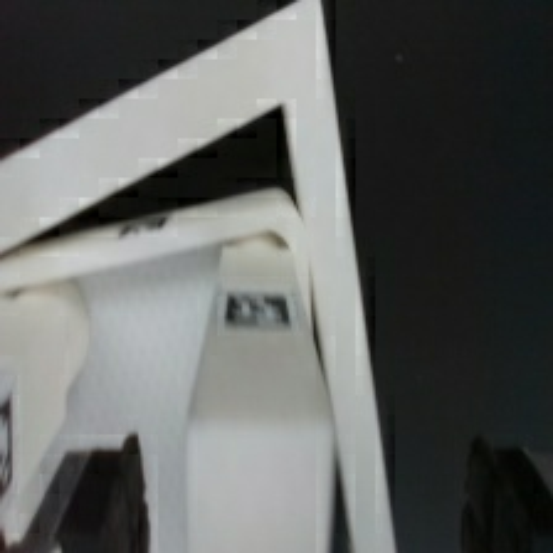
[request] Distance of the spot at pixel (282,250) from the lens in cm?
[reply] 18.0 cm, roughly.
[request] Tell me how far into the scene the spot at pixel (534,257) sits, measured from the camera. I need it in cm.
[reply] Somewhere near 21.9 cm.
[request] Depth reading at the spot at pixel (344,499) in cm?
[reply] Somewhere near 20.4 cm.
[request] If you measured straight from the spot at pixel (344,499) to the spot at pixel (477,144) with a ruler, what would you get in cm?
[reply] Around 12.7 cm, point to point.
